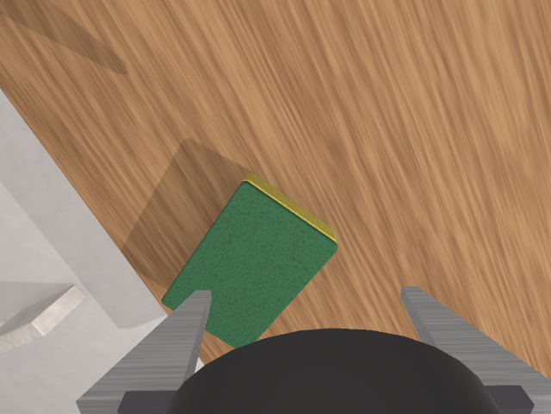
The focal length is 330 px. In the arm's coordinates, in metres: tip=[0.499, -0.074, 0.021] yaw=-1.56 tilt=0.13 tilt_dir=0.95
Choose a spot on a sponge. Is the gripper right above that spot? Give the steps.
Sponge: at (254, 261)
Spot straight below the gripper: (309, 205)
Gap right in the picture ≈ -0.034 m
Gap up in the picture ≈ -0.029 m
Picture right, in the arm's axes = (cos(yaw), sin(yaw)) = (cos(-1.56), sin(-1.56)) = (0.011, -1.000)
Picture up, in the arm's axes = (-sin(yaw), cos(yaw)) = (1.000, 0.011)
Move = gap right · picture right + gap up · picture up = -0.034 · (0.011, -1.000) + (-0.029) · (1.000, 0.011) = (-0.029, 0.034) m
Target = tip + move = (0.499, -0.074) + (-0.029, 0.034) = (0.470, -0.040) m
Distance to move = √((-0.029)² + 0.034²) = 0.045 m
Lined up (within 0.02 m)? 0.045 ≥ 0.02, so no
